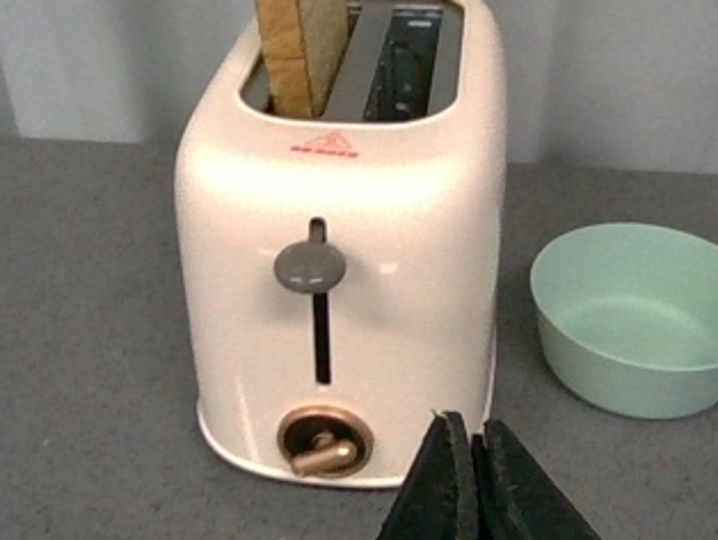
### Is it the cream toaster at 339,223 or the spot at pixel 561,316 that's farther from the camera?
The spot at pixel 561,316, by depth.

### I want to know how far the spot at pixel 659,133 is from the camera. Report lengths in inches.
25.6 in from the camera.

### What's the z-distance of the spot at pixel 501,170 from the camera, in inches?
It's roughly 13.8 in from the lens.

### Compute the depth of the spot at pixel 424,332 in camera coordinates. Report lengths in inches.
13.4 in from the camera.

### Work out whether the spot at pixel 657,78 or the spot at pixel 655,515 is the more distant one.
The spot at pixel 657,78 is the farther one.

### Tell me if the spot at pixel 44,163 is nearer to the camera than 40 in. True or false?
true

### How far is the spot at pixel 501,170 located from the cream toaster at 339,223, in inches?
That's roughly 3.0 in.

